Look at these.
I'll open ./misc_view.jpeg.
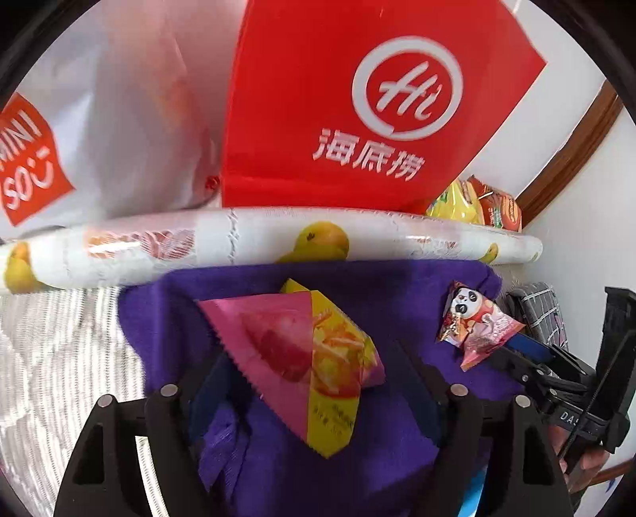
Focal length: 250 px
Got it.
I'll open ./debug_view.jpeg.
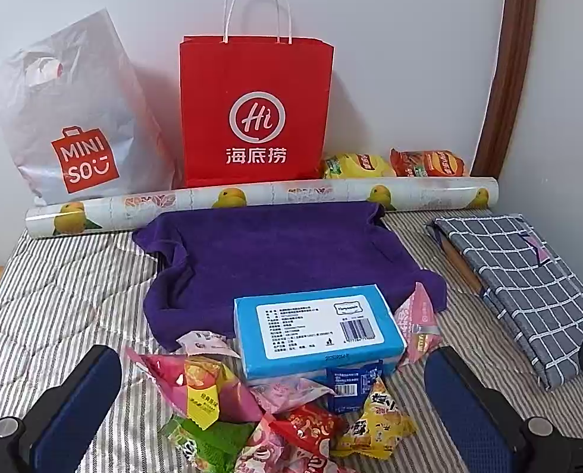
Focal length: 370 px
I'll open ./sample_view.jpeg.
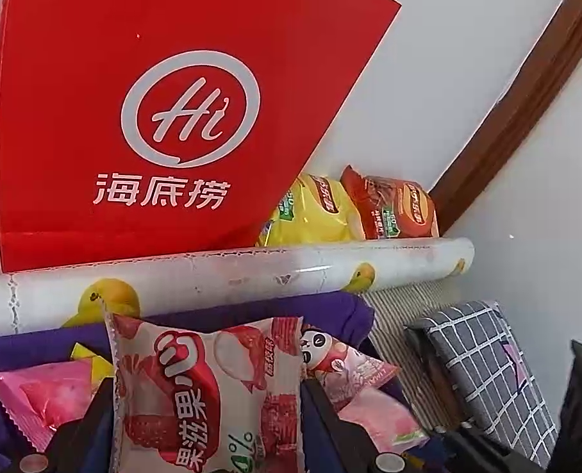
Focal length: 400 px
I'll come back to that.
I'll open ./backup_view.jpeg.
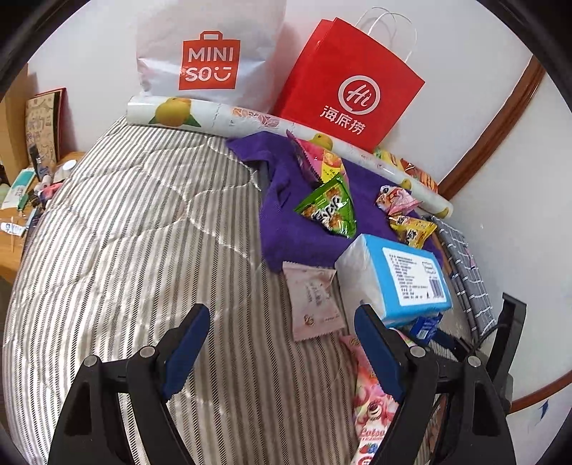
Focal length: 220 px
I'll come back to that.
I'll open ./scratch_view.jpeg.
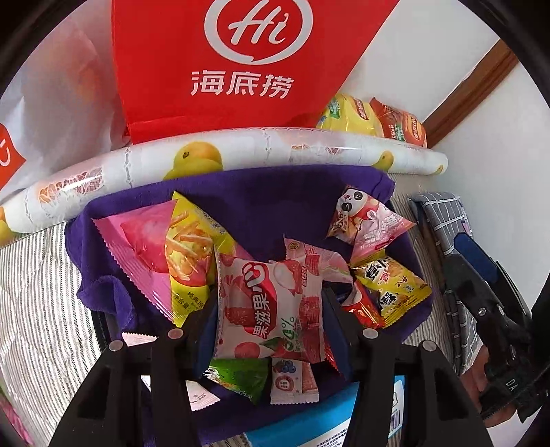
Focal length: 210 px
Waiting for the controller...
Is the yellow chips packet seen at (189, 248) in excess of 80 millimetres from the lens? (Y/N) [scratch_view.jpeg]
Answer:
Y
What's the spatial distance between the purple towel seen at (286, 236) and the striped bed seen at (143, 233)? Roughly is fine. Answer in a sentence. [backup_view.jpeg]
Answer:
That's roughly 137 millimetres.
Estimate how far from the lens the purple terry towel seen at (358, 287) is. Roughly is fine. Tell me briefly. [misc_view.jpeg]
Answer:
Depth: 198 millimetres.
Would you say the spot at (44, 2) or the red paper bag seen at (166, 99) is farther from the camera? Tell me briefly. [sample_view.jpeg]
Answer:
Looks like the red paper bag seen at (166, 99).
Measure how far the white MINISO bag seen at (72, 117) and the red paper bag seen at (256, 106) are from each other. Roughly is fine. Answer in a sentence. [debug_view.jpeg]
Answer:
That's roughly 274 millimetres.
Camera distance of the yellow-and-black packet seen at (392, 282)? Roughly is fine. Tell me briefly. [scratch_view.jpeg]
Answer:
180 millimetres.
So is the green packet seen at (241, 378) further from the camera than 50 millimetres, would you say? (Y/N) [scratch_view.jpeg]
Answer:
Y
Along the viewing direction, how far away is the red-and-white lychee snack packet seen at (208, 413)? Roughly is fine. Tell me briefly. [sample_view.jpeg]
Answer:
Maybe 99 millimetres.
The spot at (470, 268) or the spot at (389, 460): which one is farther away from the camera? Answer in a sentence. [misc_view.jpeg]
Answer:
I'd go with the spot at (470, 268).
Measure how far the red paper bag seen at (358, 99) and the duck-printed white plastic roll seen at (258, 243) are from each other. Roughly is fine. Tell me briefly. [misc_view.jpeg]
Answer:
Close to 116 millimetres.
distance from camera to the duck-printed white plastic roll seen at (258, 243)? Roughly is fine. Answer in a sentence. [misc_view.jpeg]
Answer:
That's 150 millimetres.
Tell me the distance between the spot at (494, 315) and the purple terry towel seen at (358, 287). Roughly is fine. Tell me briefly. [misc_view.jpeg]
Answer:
Approximately 140 millimetres.
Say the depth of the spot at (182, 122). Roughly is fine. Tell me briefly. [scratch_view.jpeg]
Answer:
177 millimetres, roughly.
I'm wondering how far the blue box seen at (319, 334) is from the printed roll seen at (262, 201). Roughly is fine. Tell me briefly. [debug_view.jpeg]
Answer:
About 276 millimetres, straight-line.
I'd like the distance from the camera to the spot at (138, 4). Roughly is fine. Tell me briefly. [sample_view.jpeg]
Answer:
Approximately 155 millimetres.
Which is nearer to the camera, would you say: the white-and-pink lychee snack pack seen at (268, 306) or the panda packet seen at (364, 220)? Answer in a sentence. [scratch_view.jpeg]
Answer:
The white-and-pink lychee snack pack is the nearer one.
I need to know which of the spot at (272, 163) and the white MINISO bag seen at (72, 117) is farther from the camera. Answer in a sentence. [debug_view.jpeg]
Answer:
The spot at (272, 163) is more distant.
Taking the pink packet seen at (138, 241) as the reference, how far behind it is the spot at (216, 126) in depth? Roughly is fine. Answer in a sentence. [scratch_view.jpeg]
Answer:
I'd say 80 millimetres.
